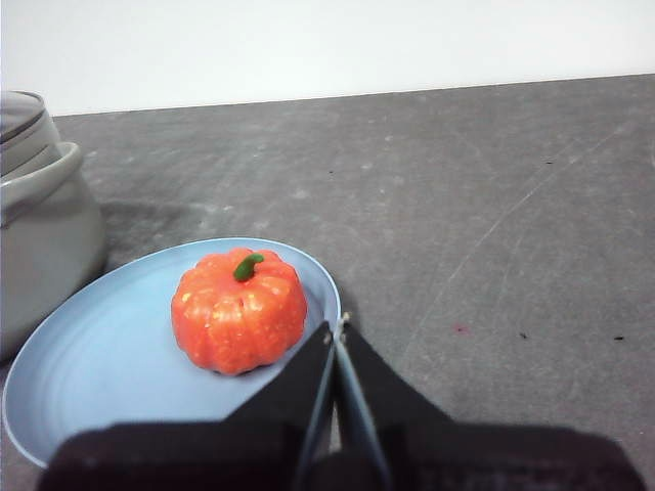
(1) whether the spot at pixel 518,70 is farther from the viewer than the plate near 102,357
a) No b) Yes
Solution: b)
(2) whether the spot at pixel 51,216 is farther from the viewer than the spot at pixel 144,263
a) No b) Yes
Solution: a)
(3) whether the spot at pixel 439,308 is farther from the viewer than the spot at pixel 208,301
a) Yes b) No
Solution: a)
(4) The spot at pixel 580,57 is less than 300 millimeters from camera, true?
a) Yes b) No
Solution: b)
